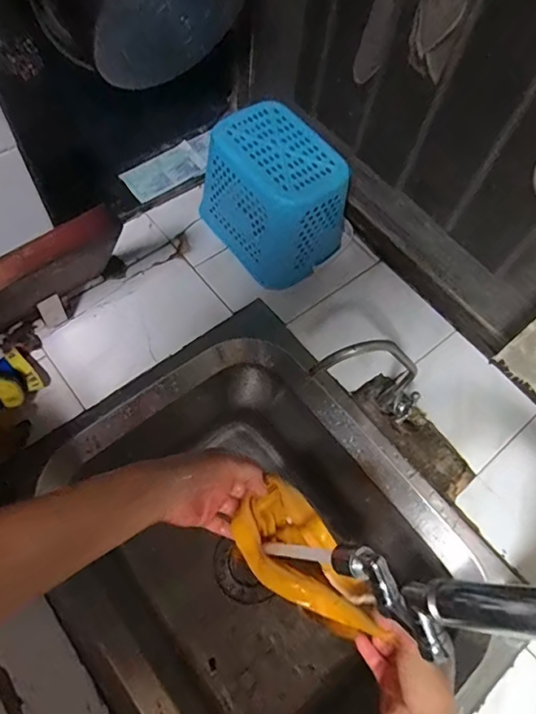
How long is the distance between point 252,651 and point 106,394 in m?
0.40

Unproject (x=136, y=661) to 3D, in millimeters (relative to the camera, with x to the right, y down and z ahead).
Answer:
(-137, 317, 521)

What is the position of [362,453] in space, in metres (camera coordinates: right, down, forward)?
(0.115, 0.118, 0.611)

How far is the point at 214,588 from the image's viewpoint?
71.1cm

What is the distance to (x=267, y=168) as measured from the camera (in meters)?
0.60

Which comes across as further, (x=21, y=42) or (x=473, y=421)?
(x=473, y=421)

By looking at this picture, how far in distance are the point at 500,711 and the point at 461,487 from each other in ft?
0.72

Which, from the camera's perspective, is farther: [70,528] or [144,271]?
[144,271]

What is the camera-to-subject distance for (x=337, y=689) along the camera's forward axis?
636 mm

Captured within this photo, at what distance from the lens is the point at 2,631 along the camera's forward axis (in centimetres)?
50.2

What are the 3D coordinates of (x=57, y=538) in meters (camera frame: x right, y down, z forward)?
(-0.151, 0.130, 0.359)

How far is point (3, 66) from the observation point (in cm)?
40.7

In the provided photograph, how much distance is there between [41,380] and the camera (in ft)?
1.96

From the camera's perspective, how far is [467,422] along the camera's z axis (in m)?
0.63

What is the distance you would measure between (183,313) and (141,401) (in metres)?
0.13

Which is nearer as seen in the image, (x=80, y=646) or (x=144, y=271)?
(x=80, y=646)

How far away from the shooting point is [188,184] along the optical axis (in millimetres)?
747

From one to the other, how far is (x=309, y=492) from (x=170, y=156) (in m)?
0.55

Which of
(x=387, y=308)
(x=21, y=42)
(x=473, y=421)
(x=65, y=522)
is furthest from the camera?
(x=387, y=308)

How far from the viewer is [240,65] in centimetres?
73.1

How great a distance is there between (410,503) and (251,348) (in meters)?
0.27

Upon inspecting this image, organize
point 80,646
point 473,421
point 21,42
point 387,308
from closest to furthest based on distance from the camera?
1. point 21,42
2. point 80,646
3. point 473,421
4. point 387,308

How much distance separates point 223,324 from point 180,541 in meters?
0.32
